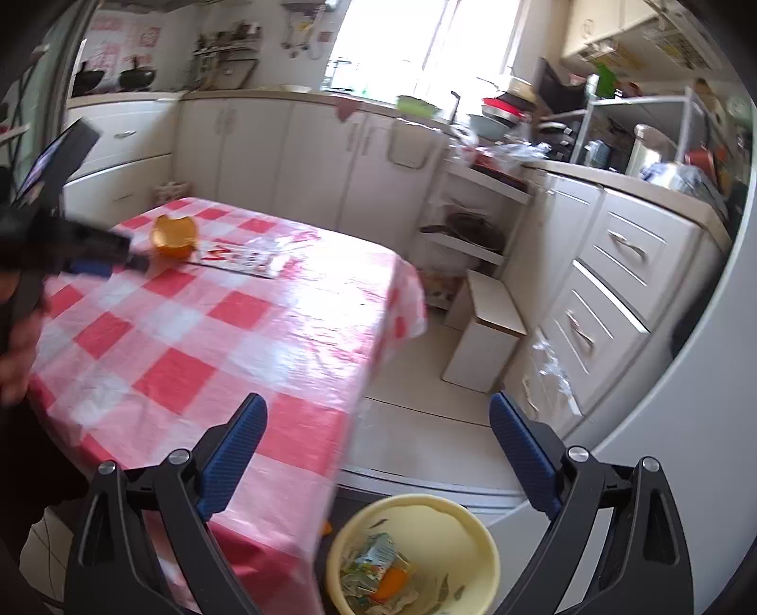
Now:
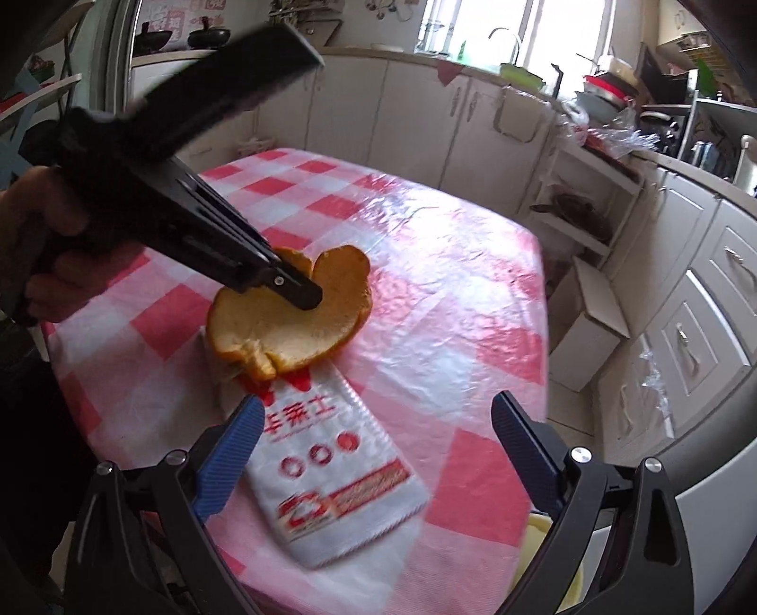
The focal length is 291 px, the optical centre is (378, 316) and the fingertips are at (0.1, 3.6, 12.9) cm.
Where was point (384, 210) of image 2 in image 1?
[257, 248]
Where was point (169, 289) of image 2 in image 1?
[98, 315]
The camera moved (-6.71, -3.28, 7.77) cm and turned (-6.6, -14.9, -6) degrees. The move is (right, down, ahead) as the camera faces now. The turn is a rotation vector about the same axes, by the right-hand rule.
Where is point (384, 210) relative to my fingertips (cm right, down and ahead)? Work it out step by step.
Same point in image 1: (257, 248)
Lens distortion: too large to triangulate
Depth by eye ≈ 33.3 cm
Right of the camera ≈ 0.7 cm
Down from the camera ≈ -12.8 cm
From the fingertips = (right, down, depth) - fingertips = (0.7, -12.8, 33.3) - (0.1, 3.6, 12.9) = (0.6, -16.4, 20.4) cm
Would closing now pinch that exact spot? no
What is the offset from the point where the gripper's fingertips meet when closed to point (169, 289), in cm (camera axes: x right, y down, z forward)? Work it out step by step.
Same point in image 1: (98, 315)
Lens distortion: too large to triangulate
Depth by eye ≈ 18.1 cm
Right of the camera ≈ -16.2 cm
Down from the camera ≈ -2.1 cm
From the fingertips = (right, down, depth) - fingertips = (-16.2, -2.1, 18.1) - (0.1, 3.6, 12.9) = (-16.3, -5.7, 5.2) cm
Would closing now pinch that exact spot? no
